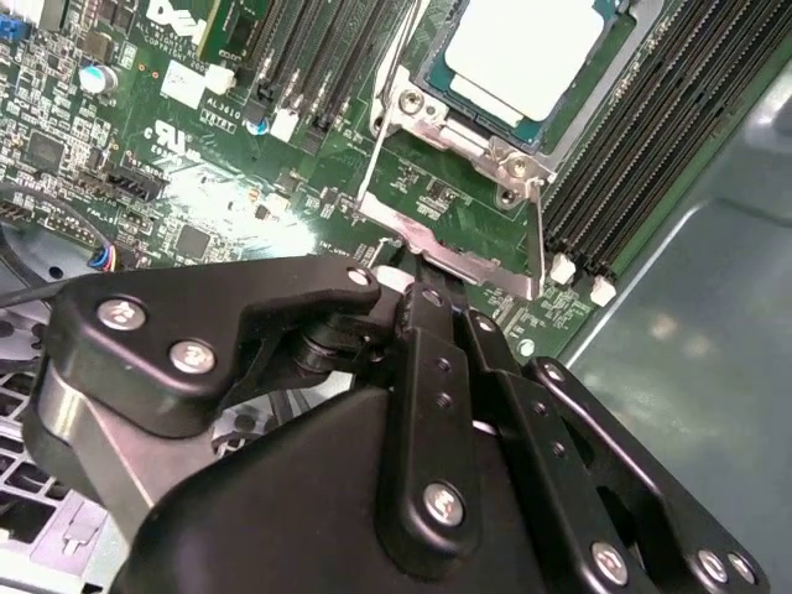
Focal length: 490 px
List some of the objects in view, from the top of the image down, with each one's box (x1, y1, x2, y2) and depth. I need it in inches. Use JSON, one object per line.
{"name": "green motherboard", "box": [0, 0, 792, 360], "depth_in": 6.8}
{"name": "black ram slot", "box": [314, 0, 391, 131], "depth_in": 6.5}
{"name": "black ram slot", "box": [292, 0, 358, 108], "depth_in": 6.6}
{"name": "black ram slot", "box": [544, 0, 719, 235], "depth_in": 7.5}
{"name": "black ram slot", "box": [267, 0, 327, 93], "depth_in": 6.4}
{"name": "black ram slot", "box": [259, 0, 316, 100], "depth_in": 6.3}
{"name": "black ram slot", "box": [558, 2, 750, 254], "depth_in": 6.9}
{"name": "black ram slot", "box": [572, 4, 777, 256], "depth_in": 7.1}
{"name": "black ram slot", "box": [595, 7, 792, 265], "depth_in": 6.9}
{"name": "silver capacitor", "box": [78, 64, 119, 94], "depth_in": 6.3}

